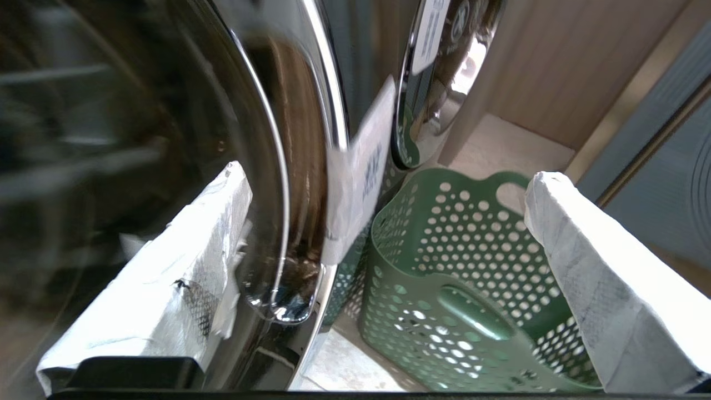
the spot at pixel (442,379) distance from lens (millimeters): 572
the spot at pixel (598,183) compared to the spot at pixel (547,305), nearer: spot at pixel (547,305)
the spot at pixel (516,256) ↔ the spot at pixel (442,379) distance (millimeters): 261
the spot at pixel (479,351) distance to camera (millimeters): 467
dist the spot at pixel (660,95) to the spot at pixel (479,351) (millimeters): 690
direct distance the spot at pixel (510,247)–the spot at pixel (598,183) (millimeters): 410
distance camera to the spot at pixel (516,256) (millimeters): 671
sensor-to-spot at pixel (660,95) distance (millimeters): 748
